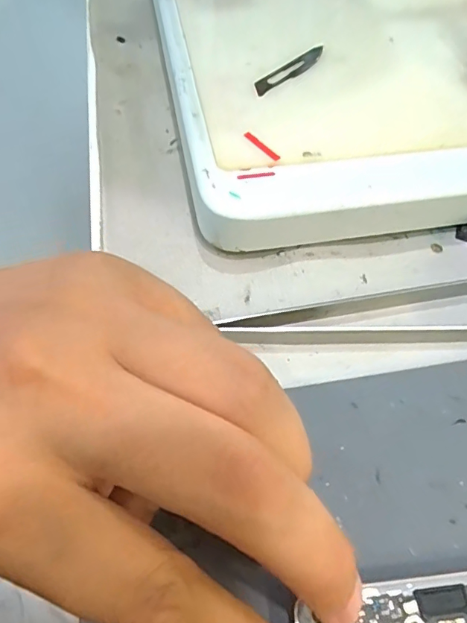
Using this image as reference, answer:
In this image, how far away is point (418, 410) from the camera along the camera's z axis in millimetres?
146

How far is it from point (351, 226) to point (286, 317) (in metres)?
0.046

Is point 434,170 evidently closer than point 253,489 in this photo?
No

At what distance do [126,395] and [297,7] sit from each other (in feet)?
0.723

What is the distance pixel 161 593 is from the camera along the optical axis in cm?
9.1

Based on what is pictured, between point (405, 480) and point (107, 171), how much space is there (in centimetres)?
16.3

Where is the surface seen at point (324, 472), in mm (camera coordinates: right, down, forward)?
(26, 46, 135)

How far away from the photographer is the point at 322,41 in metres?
0.216

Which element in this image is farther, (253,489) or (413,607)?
(413,607)

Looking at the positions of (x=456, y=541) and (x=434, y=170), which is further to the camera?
(x=434, y=170)

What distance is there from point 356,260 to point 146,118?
0.123m

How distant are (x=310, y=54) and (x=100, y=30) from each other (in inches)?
5.10

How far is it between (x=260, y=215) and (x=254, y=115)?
50 millimetres

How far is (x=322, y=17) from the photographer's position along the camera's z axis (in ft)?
0.738

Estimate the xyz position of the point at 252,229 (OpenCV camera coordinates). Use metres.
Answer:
(0.007, -0.029, 0.169)

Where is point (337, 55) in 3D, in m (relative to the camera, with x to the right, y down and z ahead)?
(0.047, -0.115, 0.213)

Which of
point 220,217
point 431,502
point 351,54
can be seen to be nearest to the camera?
point 431,502

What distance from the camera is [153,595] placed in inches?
3.55

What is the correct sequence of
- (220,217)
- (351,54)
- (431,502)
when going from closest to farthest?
1. (431,502)
2. (220,217)
3. (351,54)

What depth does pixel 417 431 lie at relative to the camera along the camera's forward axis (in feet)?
0.469

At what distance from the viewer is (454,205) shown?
0.588 ft

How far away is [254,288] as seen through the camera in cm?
17.6

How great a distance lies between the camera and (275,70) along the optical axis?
0.202 m
